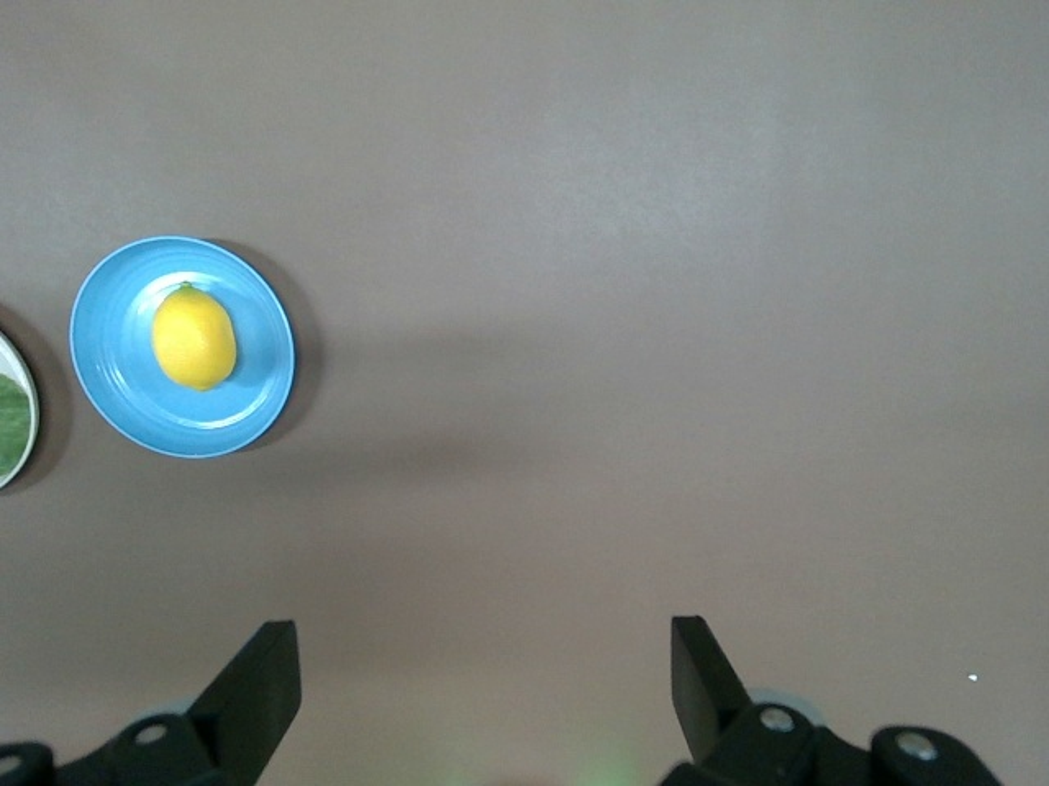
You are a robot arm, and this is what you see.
Check whether the width of the lemon is under 40 mm.
No
Tell me the distance between the blue plate located at (245,403) and the lemon located at (194,338). Reply in plain English.
The straight-line distance between the blue plate and the lemon is 83 mm.
